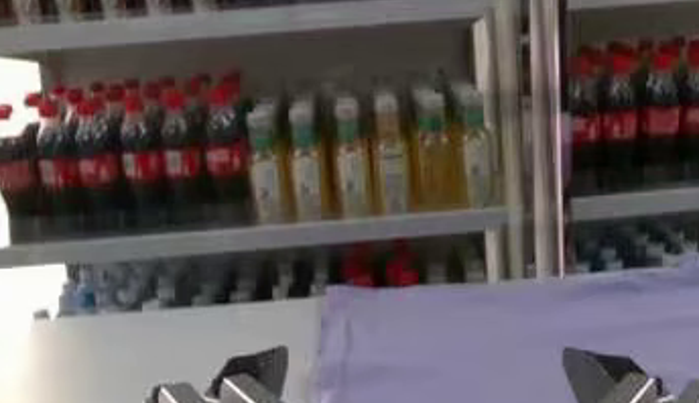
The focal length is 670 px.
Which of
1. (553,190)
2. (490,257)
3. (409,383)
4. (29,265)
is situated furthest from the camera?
(490,257)

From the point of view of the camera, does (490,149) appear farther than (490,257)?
No

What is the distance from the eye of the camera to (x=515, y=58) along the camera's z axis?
1087 mm

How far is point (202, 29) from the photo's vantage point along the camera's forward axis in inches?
43.93

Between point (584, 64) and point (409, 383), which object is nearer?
point (409, 383)

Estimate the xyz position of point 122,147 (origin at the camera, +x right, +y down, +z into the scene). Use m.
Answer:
(-0.380, -0.090, 1.150)

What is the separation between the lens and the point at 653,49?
4.117 ft

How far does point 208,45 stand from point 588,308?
1099 millimetres

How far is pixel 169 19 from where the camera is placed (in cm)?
110.9

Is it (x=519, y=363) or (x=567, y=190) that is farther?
(x=567, y=190)

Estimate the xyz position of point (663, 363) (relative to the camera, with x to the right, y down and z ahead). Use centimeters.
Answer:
(22.2, 11.4, 46.1)

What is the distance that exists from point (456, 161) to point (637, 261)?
41.9 cm

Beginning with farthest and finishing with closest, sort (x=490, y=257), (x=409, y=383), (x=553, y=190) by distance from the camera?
(x=490, y=257) → (x=553, y=190) → (x=409, y=383)

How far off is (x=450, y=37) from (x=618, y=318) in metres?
1.03

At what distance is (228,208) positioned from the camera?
1.18 m

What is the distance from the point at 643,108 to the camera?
1.14 m

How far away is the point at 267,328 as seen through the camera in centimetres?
57.7

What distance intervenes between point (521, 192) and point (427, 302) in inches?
22.83

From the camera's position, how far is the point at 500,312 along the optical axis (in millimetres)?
565

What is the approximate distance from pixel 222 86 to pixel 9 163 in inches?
14.88

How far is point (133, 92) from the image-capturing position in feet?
4.05

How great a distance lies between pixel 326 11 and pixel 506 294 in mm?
657

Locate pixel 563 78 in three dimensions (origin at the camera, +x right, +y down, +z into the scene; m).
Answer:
(0.334, -0.190, 1.023)
